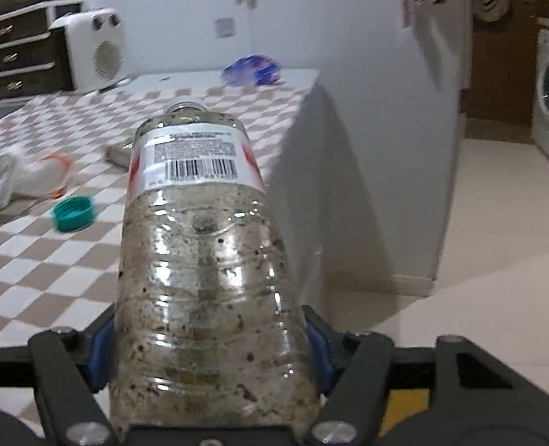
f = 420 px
> in the picture how much farther away the dirty bottle seen at 200,246 is than the spot at pixel 371,416
Answer in inches. Format: JSON
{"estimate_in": 2.2}
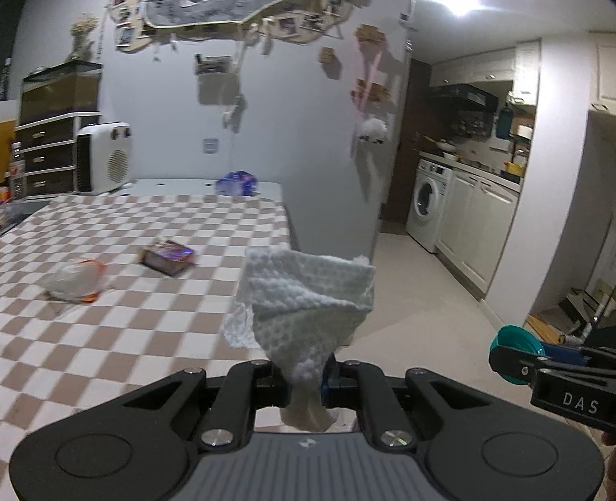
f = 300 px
> in the picture how much farther away the white heater seen at 104,156 is than the box seen at 167,256
Answer in inches. Format: JSON
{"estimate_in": 12.5}
